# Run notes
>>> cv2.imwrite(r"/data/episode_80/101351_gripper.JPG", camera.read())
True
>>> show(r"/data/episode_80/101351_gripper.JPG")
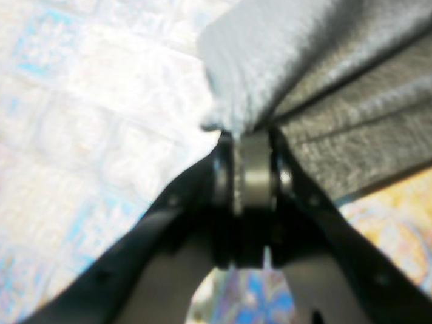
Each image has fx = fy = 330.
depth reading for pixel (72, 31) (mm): 451
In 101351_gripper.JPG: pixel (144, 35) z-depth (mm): 422
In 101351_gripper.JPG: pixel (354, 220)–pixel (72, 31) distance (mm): 415
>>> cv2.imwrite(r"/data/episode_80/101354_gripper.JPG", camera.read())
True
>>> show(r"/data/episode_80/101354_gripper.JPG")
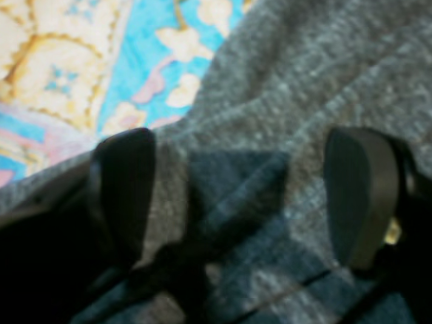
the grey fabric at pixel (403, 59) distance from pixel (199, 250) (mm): 102
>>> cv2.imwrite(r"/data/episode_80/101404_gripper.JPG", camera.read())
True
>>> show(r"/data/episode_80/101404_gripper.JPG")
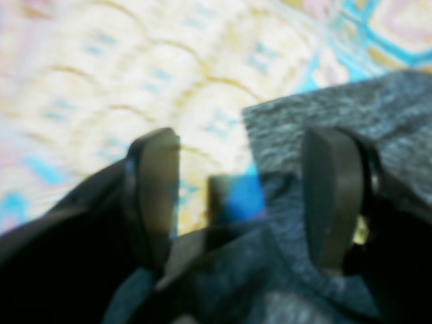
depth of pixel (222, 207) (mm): 125
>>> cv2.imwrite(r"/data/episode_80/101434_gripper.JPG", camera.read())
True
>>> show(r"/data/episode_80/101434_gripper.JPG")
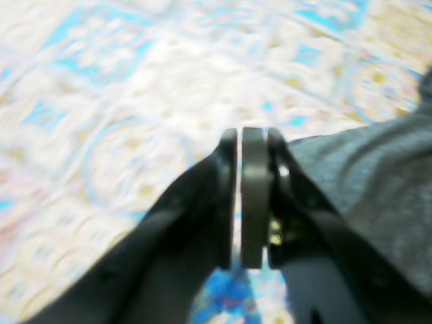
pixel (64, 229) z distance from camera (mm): 258
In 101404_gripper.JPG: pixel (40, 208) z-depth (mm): 133
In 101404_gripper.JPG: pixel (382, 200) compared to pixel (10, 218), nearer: pixel (382, 200)
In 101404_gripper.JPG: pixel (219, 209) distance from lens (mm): 125
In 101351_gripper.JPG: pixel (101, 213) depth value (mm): 377
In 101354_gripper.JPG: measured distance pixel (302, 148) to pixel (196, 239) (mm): 49
